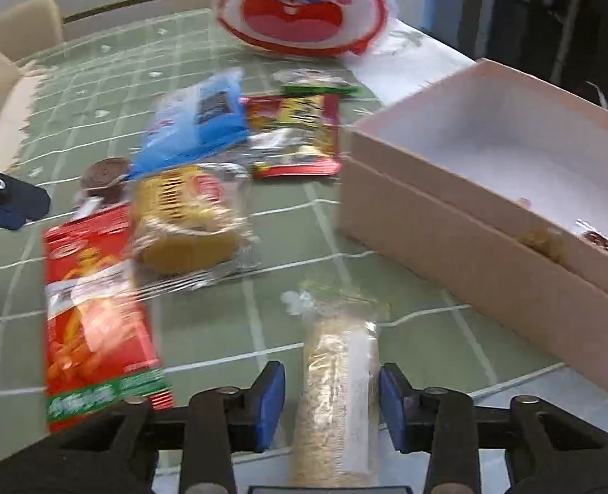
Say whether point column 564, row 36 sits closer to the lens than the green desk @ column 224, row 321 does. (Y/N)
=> N.
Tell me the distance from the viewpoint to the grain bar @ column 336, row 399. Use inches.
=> I'd estimate 5.0in.
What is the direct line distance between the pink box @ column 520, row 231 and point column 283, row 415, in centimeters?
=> Estimated: 12.9cm.
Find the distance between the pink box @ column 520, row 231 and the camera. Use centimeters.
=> 16.3cm from the camera.
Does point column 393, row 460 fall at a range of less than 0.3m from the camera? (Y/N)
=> Y.
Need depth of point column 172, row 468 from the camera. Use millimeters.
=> Looks like 138mm.
